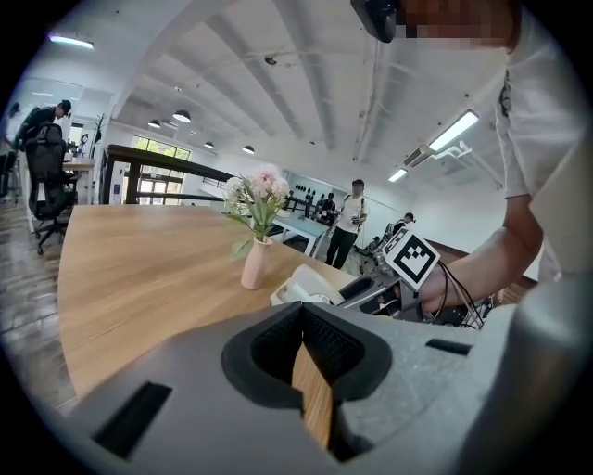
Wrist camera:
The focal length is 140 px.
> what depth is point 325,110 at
3.12 m
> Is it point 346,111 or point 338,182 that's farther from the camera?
point 338,182
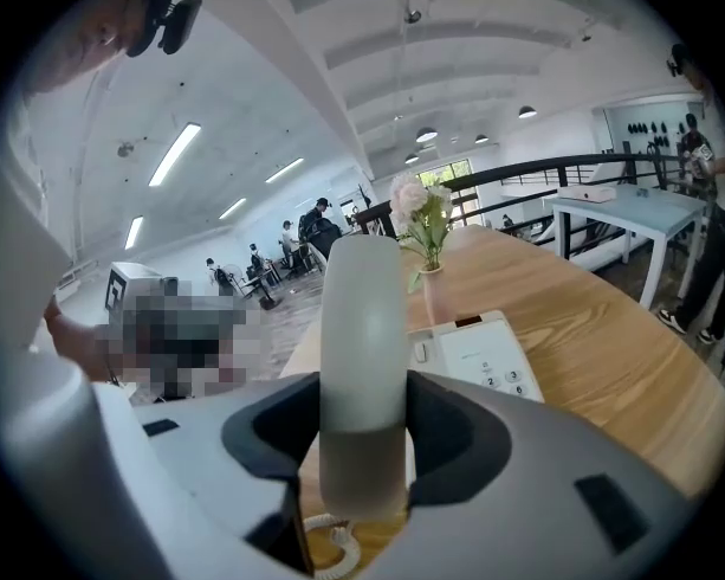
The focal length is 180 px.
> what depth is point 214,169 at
3.12 m
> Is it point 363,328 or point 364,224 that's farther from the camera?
point 364,224
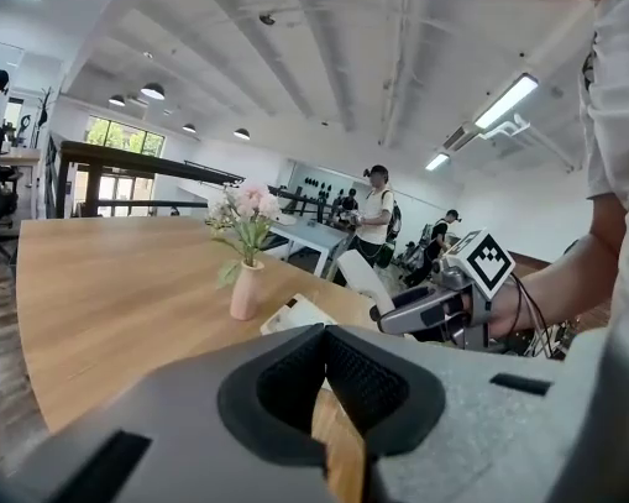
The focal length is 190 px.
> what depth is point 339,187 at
5.86 m
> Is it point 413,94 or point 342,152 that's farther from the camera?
point 342,152
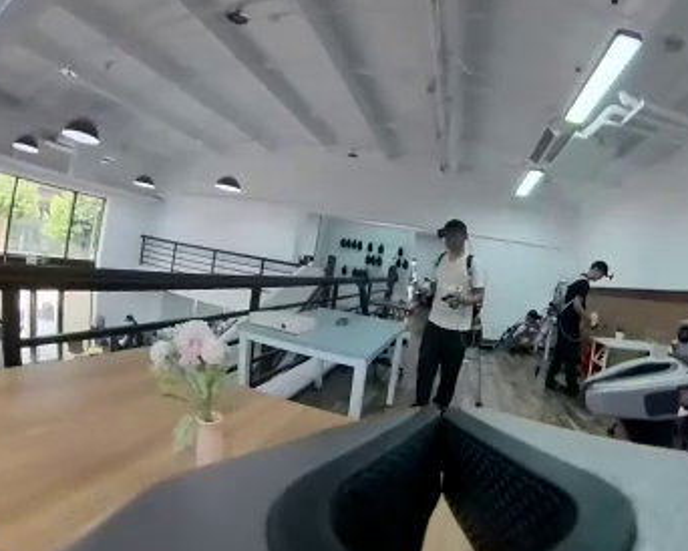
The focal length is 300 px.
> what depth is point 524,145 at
3.86 m
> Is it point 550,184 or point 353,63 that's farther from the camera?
point 550,184
